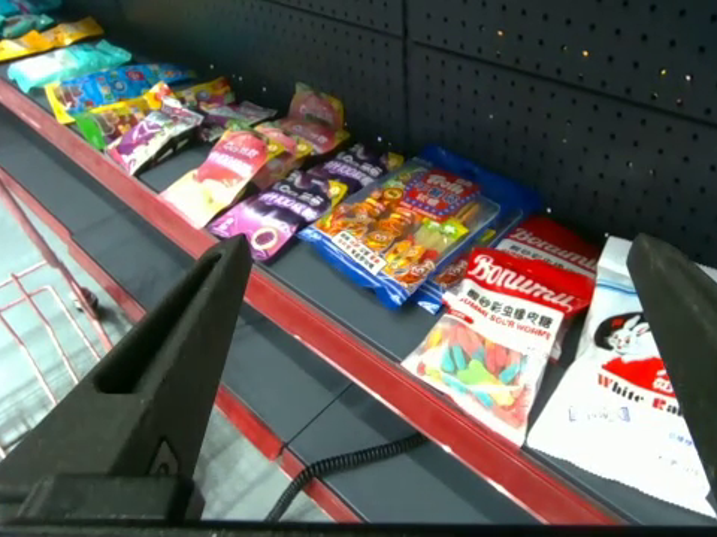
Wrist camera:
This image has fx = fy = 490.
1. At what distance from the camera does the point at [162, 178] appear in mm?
740 mm
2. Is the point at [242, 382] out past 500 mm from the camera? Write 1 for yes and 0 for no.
1
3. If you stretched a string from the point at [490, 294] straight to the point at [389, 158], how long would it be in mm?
295 mm
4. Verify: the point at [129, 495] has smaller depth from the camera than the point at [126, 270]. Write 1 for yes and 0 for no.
1
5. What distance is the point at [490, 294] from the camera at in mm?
467 mm
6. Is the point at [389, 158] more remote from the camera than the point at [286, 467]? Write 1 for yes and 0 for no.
0
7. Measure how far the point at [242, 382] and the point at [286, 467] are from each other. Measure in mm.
180 mm
